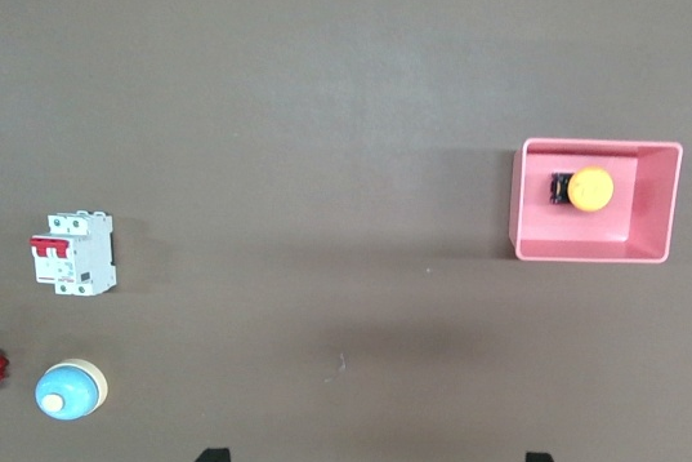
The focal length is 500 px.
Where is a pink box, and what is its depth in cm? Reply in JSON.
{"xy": [632, 230], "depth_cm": 52.3}
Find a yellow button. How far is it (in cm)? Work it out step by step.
Pixel: (588, 190)
Endpoints: (568, 189), (612, 189)
Size in pixels = 612 - 568 = 44 px
True size ~ 3.9 cm
Distance from the camera = focal length * true size / size in pixels = 500 * 3.9 / 44 = 44.3 cm
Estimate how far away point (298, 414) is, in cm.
57.0
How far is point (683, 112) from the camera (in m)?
0.506
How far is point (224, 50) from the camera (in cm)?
48.0
